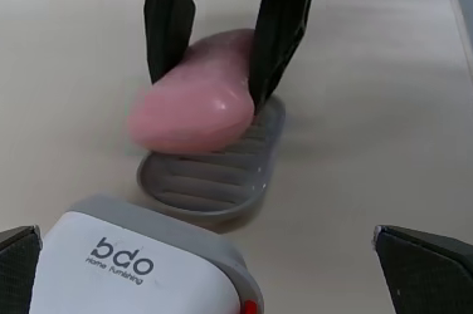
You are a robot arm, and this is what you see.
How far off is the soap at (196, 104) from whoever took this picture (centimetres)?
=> 16.6 cm
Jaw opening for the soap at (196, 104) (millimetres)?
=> 36 mm
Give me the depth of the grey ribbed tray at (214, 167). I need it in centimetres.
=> 20.1 cm
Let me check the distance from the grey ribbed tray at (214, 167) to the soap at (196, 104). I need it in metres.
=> 0.040 m
